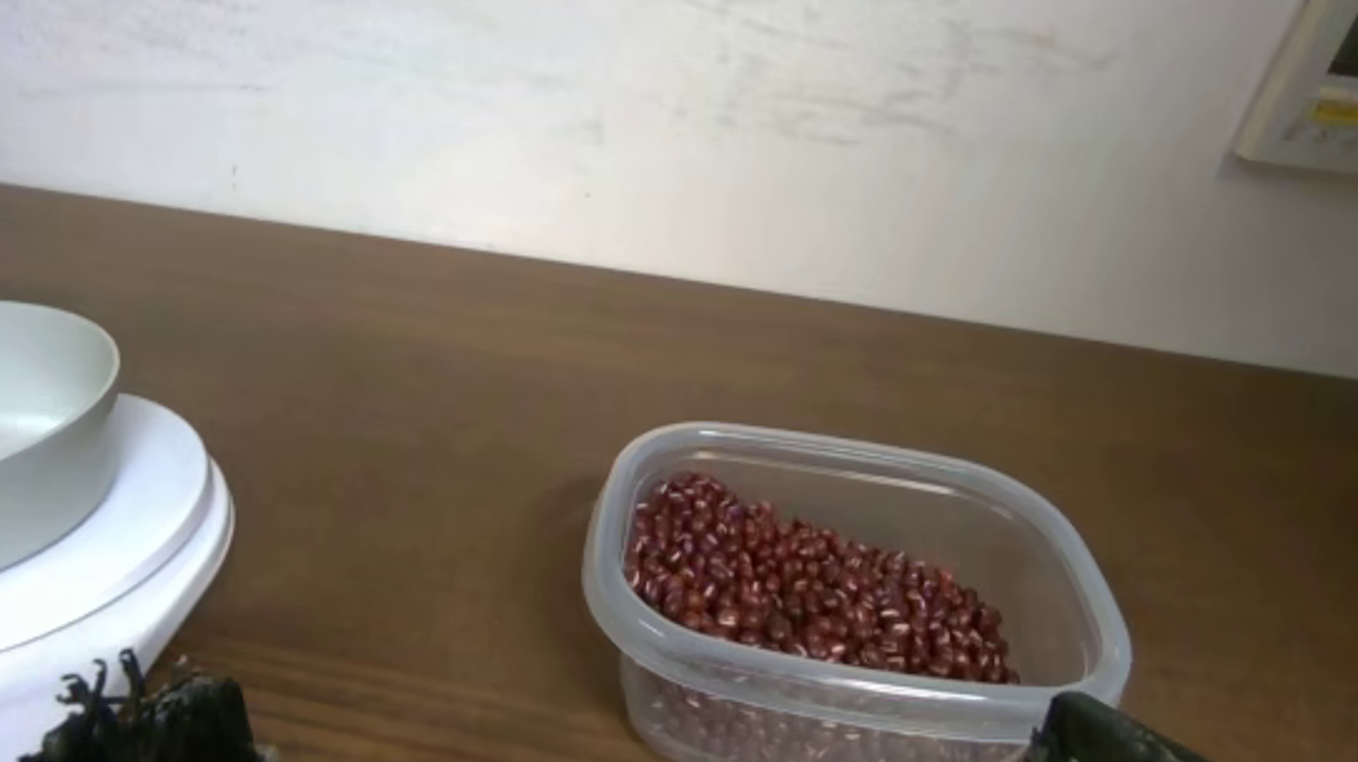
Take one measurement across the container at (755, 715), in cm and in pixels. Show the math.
Actual span ≈ 15.3 cm
Edges: (586, 580), (1129, 658)
Span in the image = √((1129 − 586)² + (658 − 580)²) = 549 px
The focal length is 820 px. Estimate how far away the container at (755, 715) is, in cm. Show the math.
Depth = focal length × actual span / span in the image = 820 × 15.3 / 549 = 22.9 cm
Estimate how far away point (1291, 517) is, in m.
0.43
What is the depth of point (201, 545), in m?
0.29
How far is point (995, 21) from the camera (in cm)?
50.0
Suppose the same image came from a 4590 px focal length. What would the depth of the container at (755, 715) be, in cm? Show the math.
Depth = focal length × actual span / span in the image = 4590 × 15.3 / 549 = 127.9 cm
